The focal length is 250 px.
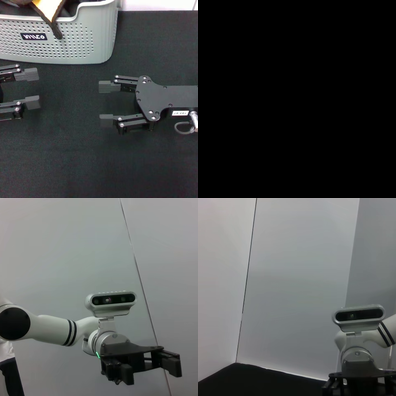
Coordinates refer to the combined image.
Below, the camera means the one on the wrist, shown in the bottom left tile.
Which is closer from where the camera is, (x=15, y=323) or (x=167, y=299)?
(x=15, y=323)

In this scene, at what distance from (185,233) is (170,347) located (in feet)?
1.045

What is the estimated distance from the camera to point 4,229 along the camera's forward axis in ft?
2.278

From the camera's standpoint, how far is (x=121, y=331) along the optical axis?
68.9 centimetres

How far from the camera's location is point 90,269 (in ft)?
2.273

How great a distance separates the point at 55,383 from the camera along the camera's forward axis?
0.687m

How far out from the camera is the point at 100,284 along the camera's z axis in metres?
0.692

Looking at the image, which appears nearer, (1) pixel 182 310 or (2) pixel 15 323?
(2) pixel 15 323

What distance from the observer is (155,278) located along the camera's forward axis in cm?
69.3

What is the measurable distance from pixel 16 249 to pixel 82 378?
0.399 m

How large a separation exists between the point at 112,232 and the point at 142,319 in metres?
0.256

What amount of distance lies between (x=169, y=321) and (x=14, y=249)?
0.471 m

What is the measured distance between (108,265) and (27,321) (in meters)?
0.329

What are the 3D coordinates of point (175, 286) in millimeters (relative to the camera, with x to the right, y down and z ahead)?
(211, -30, 693)

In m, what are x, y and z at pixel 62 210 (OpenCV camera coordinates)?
(-0.100, -0.240, 0.695)

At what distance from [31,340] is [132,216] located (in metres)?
0.442

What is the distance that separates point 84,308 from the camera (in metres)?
0.690

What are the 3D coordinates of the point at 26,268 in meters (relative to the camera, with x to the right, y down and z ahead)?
(-0.200, -0.078, 0.693)

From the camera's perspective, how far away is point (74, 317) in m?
0.689

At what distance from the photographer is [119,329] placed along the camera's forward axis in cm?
69.0

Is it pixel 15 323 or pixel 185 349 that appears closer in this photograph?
pixel 15 323
